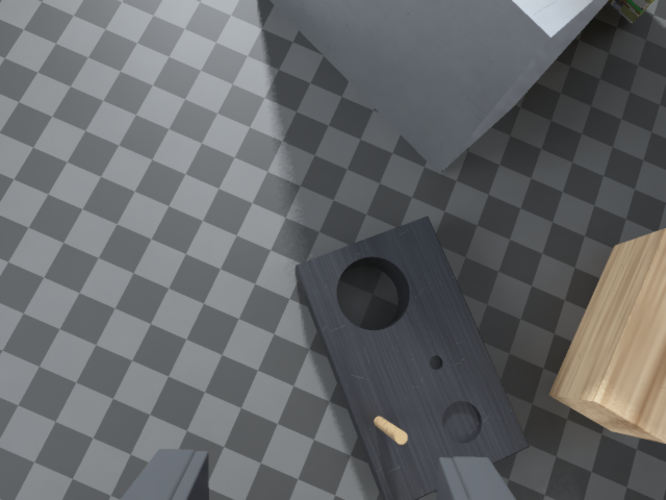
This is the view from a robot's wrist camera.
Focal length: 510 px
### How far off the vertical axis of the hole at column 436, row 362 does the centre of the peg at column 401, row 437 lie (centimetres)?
Roughly 3.3 cm

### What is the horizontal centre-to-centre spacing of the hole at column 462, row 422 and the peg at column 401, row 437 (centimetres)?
Roughly 3.4 cm

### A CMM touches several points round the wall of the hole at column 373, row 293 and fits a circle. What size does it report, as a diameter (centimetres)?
Roughly 3.1 cm

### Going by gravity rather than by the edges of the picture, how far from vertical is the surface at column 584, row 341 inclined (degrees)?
Roughly 0°

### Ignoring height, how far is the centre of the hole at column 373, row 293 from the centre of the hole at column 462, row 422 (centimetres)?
Roughly 6.3 cm

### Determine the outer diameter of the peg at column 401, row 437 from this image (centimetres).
Roughly 0.4 cm

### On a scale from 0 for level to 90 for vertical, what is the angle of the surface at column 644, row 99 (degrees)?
Roughly 0°

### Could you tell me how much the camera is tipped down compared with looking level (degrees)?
Roughly 77°

